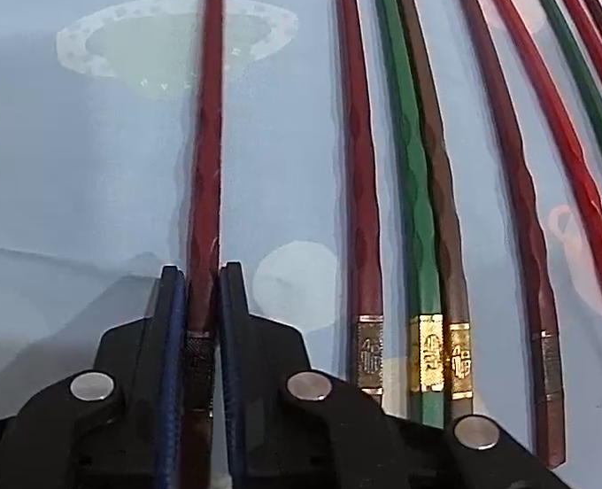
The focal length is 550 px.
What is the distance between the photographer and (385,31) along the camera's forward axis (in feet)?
0.562

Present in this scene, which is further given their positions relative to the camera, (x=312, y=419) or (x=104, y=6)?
(x=104, y=6)

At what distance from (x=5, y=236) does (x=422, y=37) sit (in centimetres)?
14.4

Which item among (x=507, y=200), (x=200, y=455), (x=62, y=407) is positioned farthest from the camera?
(x=507, y=200)

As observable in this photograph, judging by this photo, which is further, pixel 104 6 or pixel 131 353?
pixel 104 6

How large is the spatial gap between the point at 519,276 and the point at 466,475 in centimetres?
9.8

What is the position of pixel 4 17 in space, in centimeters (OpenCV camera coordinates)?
(-9.2, -7.0, 14.1)

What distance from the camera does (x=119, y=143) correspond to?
0.139 m

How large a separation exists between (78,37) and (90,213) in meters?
0.058

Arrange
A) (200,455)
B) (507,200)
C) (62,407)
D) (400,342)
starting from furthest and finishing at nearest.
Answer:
(507,200), (400,342), (200,455), (62,407)

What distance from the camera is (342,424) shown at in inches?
3.07

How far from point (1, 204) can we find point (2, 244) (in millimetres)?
11

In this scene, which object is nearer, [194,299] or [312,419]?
[312,419]

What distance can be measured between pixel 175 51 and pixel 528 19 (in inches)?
5.57

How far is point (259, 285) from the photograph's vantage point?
0.137 m

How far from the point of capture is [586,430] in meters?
0.146

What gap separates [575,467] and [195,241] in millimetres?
133

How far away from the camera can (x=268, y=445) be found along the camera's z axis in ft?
0.255

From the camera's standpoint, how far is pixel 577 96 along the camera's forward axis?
186 mm

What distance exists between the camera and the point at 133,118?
0.142 m

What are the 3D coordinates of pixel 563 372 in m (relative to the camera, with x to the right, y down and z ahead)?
(0.080, 0.041, 0.150)

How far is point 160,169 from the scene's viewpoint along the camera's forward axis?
14.0cm

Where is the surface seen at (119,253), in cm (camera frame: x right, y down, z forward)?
(-4.5, 0.3, 13.1)
